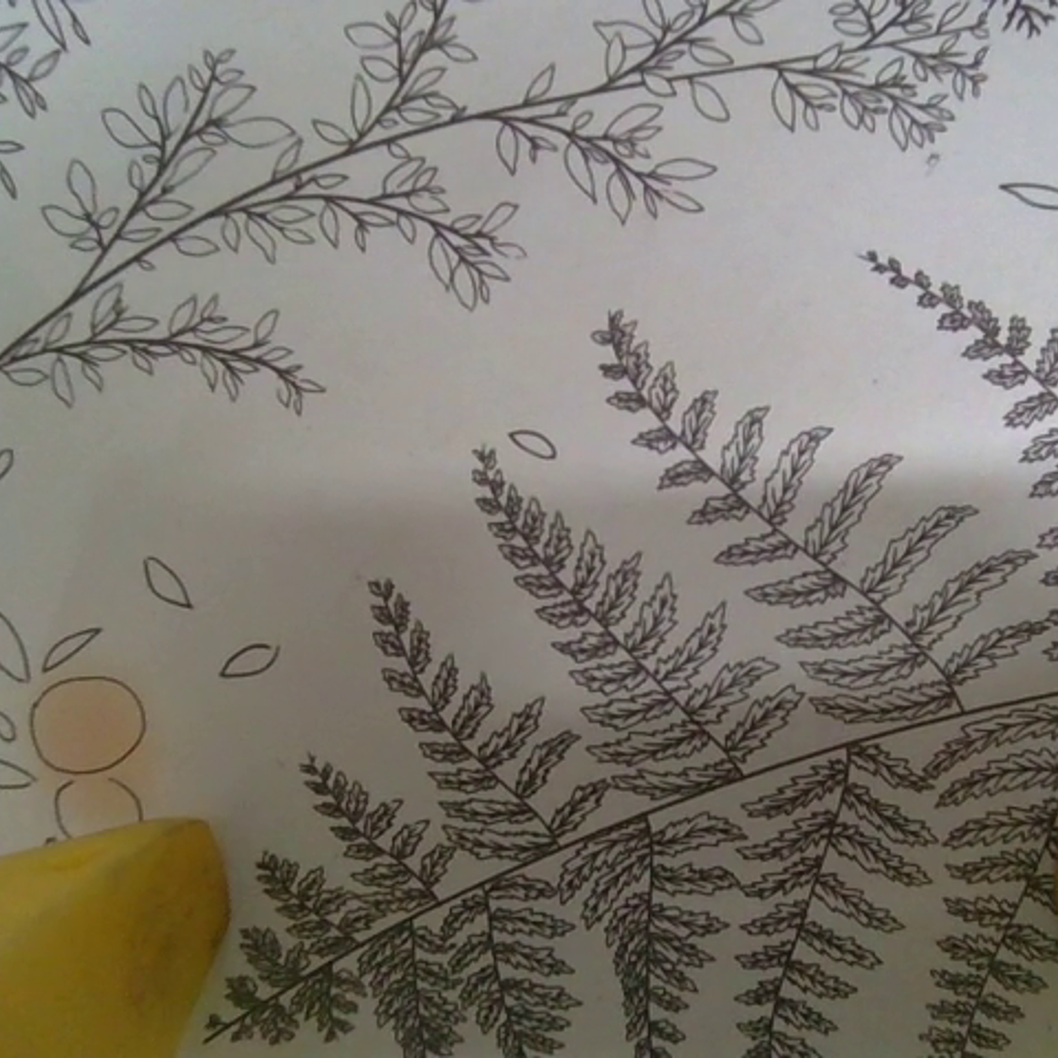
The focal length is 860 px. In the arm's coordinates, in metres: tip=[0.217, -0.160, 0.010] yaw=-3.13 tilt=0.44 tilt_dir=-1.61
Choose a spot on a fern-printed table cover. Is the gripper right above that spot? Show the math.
Fern-printed table cover: at (622, 474)
Going straight down, the gripper lands at: (643, 844)
Offset right in the picture ≈ -0.002 m
Offset up in the picture ≈ 0.041 m
Picture right, in the arm's axes = (cos(yaw), sin(yaw)) = (cos(-3.13), sin(-3.13)) = (-1.000, -0.012)
Picture up, in the arm's axes = (-sin(yaw), cos(yaw)) = (0.012, -1.000)
Move = offset right × picture right + offset up × picture up = -0.002 × (-1.000, -0.012) + 0.041 × (0.012, -1.000) = (0.002, -0.041) m
Target = tip + move = (0.217, -0.160) + (0.002, -0.041) = (0.219, -0.201) m
Length of the move = √(0.002² + (-0.041)²) = 0.041 m
Lined up (within 0.02 m)? 0.041 ≥ 0.02, so no
